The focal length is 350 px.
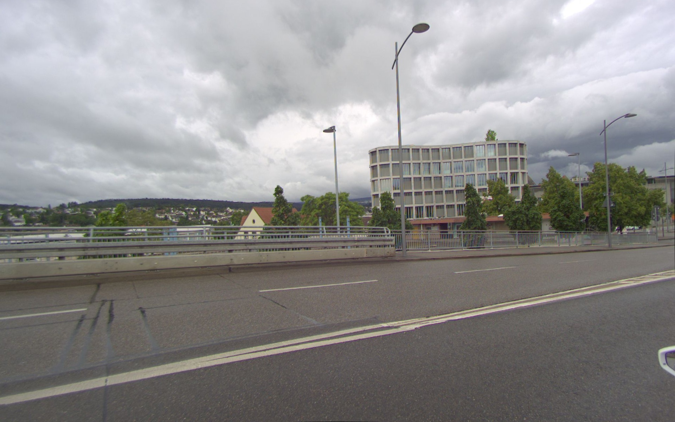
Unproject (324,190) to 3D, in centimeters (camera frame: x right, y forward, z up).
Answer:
(-281, 6299, 398)

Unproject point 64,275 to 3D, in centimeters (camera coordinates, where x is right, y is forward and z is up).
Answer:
(-655, 821, -142)

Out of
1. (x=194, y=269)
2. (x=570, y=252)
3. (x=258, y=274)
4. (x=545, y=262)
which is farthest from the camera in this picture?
(x=570, y=252)

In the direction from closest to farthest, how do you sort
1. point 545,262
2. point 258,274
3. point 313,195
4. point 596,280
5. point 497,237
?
point 596,280 → point 258,274 → point 545,262 → point 497,237 → point 313,195

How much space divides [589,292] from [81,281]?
1106cm

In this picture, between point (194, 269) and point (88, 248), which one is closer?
point (88, 248)

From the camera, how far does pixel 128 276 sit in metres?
8.68

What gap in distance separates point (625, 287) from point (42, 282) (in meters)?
12.7

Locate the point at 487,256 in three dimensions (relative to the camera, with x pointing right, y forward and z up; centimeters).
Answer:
(611, 1431, -172)

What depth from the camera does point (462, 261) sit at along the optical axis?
1260cm

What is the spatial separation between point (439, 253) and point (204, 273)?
31.4 feet

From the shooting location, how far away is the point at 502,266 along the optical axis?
11.2 metres

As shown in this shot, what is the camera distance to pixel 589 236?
26663mm

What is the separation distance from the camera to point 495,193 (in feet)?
203

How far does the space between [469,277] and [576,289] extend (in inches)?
87.1

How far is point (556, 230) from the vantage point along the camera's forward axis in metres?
23.8

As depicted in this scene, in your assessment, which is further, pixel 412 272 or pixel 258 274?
pixel 258 274

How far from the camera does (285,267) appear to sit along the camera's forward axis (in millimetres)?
10720

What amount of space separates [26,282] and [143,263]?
230cm

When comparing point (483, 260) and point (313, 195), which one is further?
point (313, 195)

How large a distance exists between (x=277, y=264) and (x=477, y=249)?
10.4 metres

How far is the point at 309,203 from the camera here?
64833 mm

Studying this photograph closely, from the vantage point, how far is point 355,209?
212 ft
